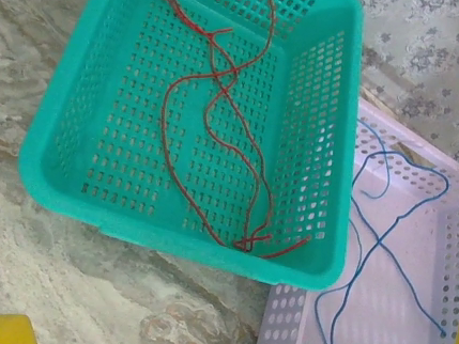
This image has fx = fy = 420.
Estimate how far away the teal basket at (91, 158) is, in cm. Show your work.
Actual size: about 26.4 cm
Edges: (67, 45), (354, 131)
Apparent size = sqrt((354 - 67)^2 + (131 - 45)^2) = 300 px
Distance from the camera = focal length * actual size / apparent size = 420 * 26.4 / 300 = 37.0 cm
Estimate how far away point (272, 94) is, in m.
0.510
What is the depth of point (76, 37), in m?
0.302
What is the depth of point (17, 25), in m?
0.390
